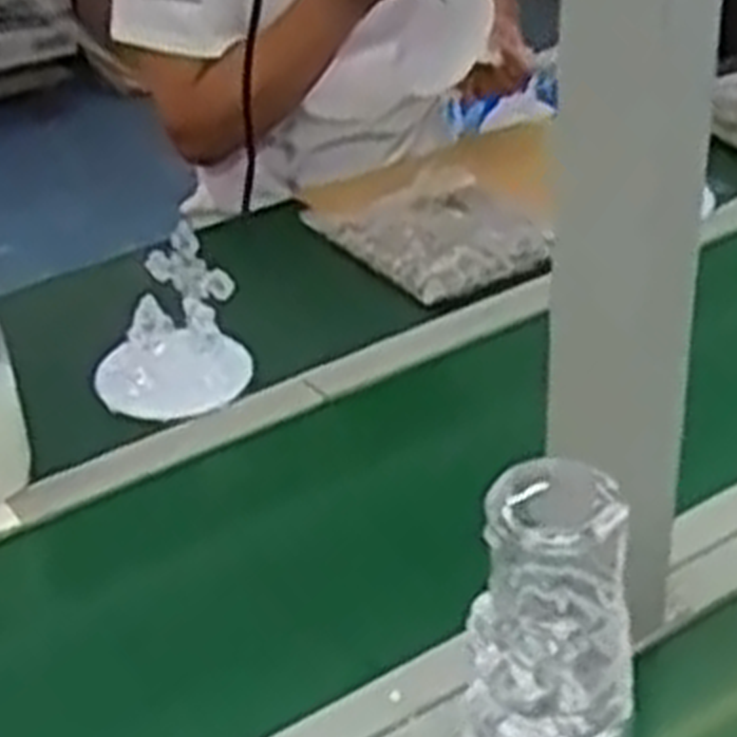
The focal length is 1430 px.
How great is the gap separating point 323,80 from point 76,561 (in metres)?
0.681

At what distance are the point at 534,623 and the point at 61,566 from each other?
0.535 m

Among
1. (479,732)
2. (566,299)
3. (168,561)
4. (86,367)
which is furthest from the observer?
(86,367)

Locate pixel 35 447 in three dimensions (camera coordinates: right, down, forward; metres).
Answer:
(-0.254, 0.060, 1.089)

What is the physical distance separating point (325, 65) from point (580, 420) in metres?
0.742

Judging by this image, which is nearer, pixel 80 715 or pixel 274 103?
pixel 80 715

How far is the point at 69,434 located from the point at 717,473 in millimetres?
499

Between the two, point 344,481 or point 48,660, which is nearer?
point 48,660

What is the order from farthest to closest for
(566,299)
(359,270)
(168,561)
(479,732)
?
(359,270) > (168,561) > (566,299) > (479,732)

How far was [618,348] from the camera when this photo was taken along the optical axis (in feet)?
2.657

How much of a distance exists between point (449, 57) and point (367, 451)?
1.939 feet

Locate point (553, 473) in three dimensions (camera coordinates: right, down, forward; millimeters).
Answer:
(71, 41, 548)

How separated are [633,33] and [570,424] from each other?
0.231 metres

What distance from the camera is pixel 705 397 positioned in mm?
1130

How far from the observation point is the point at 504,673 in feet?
1.810

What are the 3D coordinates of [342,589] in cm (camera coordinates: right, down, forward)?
(-1.8, 15.8, 101.1)

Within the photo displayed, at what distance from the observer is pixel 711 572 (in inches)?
38.08

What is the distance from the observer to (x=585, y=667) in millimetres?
534

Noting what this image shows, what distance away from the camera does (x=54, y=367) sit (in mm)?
1156

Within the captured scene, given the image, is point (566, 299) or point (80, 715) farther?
point (80, 715)

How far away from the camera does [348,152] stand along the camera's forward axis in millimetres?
1610

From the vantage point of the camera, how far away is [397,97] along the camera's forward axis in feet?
5.091

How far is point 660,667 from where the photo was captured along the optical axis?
890 mm
